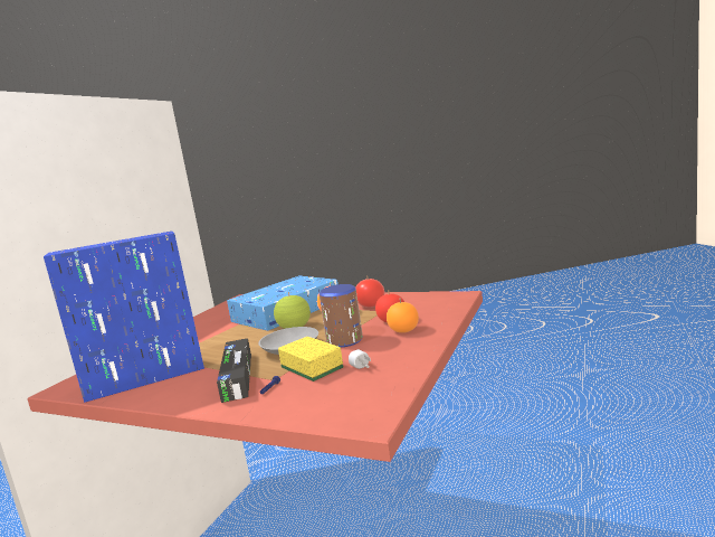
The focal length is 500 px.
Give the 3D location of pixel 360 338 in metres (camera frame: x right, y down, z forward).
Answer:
(0.006, 0.138, 0.979)

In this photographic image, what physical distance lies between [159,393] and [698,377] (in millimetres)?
2062

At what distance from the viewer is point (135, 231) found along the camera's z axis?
1.32 metres

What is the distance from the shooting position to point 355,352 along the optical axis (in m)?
0.86

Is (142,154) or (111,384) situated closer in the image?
(111,384)

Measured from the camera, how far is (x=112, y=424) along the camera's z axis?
123.7 centimetres

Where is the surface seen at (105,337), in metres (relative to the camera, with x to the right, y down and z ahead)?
(-0.447, 0.122, 0.878)

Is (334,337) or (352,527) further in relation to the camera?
(352,527)

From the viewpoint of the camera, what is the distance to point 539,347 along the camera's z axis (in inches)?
97.52

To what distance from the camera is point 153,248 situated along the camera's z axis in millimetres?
890

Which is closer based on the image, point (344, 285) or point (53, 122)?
point (344, 285)

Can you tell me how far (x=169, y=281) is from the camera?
908 millimetres

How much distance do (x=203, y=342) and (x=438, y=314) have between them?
0.53 metres

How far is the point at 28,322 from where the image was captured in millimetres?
1061

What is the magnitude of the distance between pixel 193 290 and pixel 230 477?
2.090 ft

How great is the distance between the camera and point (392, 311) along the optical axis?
0.98 m

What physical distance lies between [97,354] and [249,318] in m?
0.36
